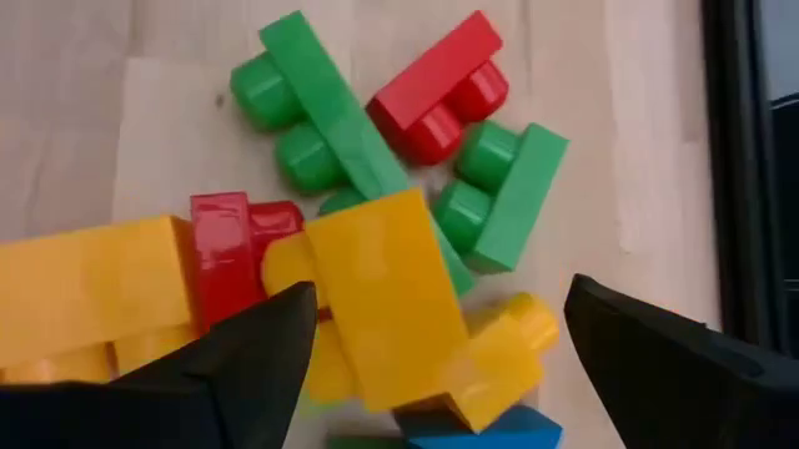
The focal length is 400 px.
- For alignment with the yellow brick near (383, 282), is a left correction of the hand required?
(1) No (2) Yes
- 2
- hmm, the yellow block near (95, 288)... left of my hand or right?
(1) right (2) left
- 2
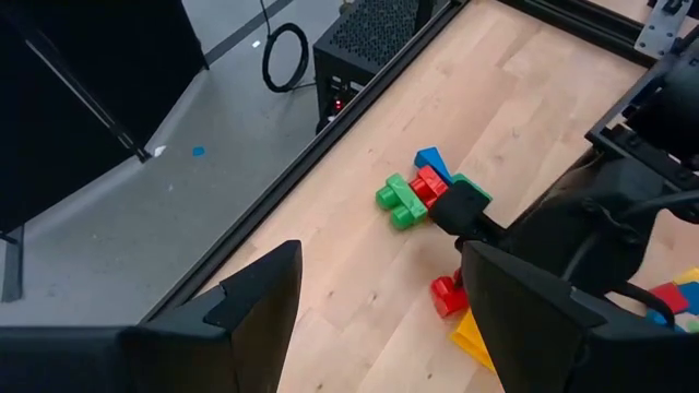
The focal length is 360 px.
- For alignment with the yellow block near (466, 337), is a left correction of the hand required?
(1) No (2) Yes
- 1
- hmm, the red two-stud plastic brick near (428, 185)... left of my hand or right?
(1) left (2) right
- 2
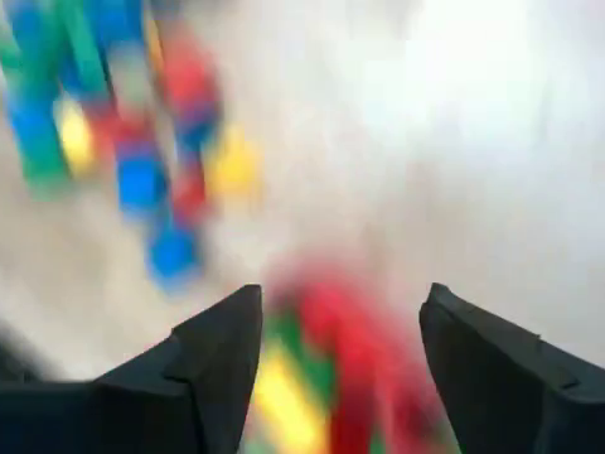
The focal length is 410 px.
- For alignment with the small yellow block near (73, 125), is a left correction of the hand required?
(1) No (2) Yes
- 2
- hmm, the large yellow studded brick near (293, 415)... left of my hand or right?
(1) right (2) left
- 2
